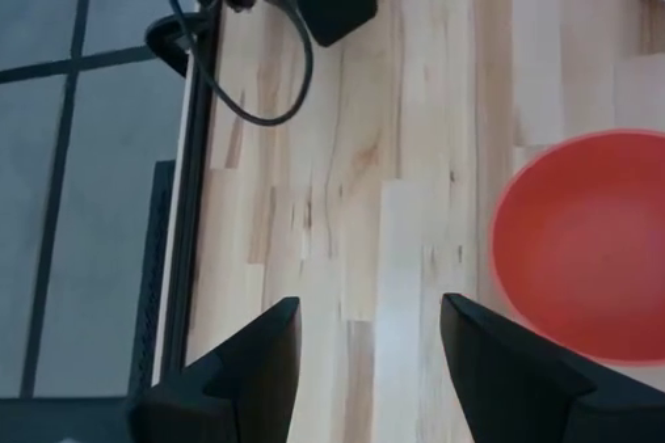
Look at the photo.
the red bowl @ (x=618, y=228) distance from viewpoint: 323 mm.
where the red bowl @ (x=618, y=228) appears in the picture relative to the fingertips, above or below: Above.
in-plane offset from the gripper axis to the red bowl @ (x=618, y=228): 211 mm to the right, then 47 mm down.
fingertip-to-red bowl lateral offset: 211 mm to the right.
